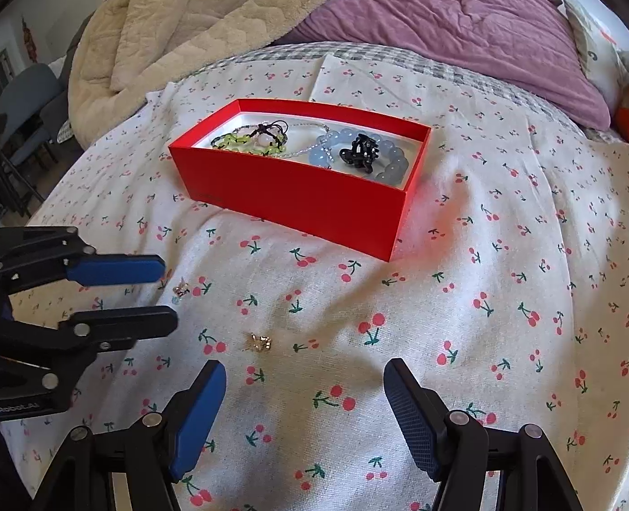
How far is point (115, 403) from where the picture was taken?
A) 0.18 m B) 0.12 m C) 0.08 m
B

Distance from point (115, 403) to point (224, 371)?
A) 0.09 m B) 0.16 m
A

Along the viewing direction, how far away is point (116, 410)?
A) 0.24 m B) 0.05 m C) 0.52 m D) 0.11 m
D

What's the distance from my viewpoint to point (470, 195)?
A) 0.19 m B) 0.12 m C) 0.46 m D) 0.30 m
A

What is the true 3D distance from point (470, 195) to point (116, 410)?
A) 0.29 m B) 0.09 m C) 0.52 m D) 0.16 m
A

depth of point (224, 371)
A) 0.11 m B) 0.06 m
A

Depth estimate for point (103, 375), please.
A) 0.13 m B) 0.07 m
A

